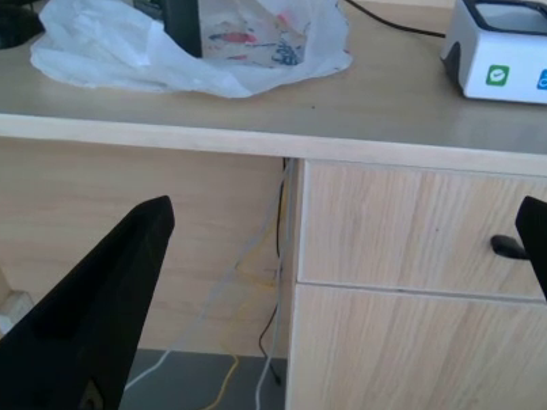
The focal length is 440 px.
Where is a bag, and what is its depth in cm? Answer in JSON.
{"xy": [276, 25], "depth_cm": 49.6}
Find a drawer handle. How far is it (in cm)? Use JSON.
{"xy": [508, 247], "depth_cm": 37.1}
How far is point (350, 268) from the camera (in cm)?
41.6
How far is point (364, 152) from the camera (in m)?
0.33
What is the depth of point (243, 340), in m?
1.18
